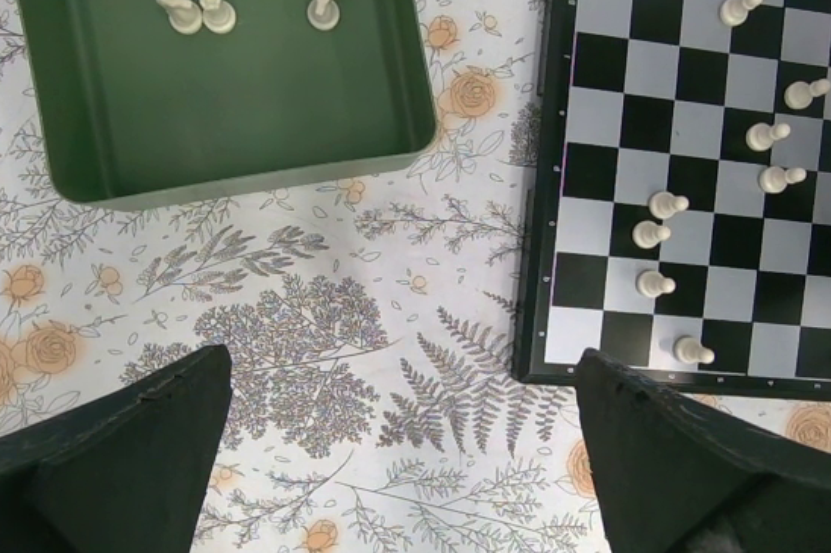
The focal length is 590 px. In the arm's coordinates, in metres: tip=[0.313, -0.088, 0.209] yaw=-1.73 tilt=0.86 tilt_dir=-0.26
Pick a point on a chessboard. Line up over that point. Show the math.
Chessboard: pixel (655, 88)
Where the gripper would land: (364, 313)
Error right in the picture ≈ 0.168 m
Error up in the picture ≈ 0.133 m
Picture right, in the arm's axes = (cos(yaw), sin(yaw)) = (cos(-1.73), sin(-1.73)) = (-0.159, -0.987)
Picture up, in the arm's axes = (-sin(yaw), cos(yaw)) = (0.987, -0.159)
Move = error right × picture right + error up × picture up = 0.168 × (-0.159, -0.987) + 0.133 × (0.987, -0.159) = (0.105, -0.187) m
New position = tip + move = (0.313, -0.088) + (0.105, -0.187) = (0.418, -0.275) m
Distance to move = √(0.105² + (-0.187)²) = 0.214 m
Already lined up (within 0.02 m)? 0.214 ≥ 0.02, so no
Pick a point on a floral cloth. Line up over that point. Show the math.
Floral cloth: pixel (402, 490)
Where the gripper would land: (364, 313)
Error right in the picture ≈ 0.024 m
Error up in the picture ≈ -0.107 m
Picture right, in the arm's axes = (cos(yaw), sin(yaw)) = (cos(-1.73), sin(-1.73)) = (-0.159, -0.987)
Picture up, in the arm's axes = (-sin(yaw), cos(yaw)) = (0.987, -0.159)
Move = error right × picture right + error up × picture up = 0.024 × (-0.159, -0.987) + (-0.107) × (0.987, -0.159) = (-0.109, -0.007) m
New position = tip + move = (0.313, -0.088) + (-0.109, -0.007) = (0.204, -0.095) m
Distance to move = √((-0.109)² + (-0.007)²) = 0.109 m
Already lined up (within 0.02 m)? 0.109 ≥ 0.02, so no
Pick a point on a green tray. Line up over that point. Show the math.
Green tray: pixel (159, 117)
Where the gripper would land: (364, 313)
Error right in the picture ≈ -0.115 m
Error up in the picture ≈ 0.108 m
Picture right, in the arm's axes = (cos(yaw), sin(yaw)) = (cos(-1.73), sin(-1.73)) = (-0.159, -0.987)
Picture up, in the arm's axes = (-sin(yaw), cos(yaw)) = (0.987, -0.159)
Move = error right × picture right + error up × picture up = -0.115 × (-0.159, -0.987) + 0.108 × (0.987, -0.159) = (0.125, 0.096) m
New position = tip + move = (0.313, -0.088) + (0.125, 0.096) = (0.438, 0.008) m
Distance to move = √(0.125² + 0.096²) = 0.158 m
Already lined up (within 0.02 m)? 0.158 ≥ 0.02, so no
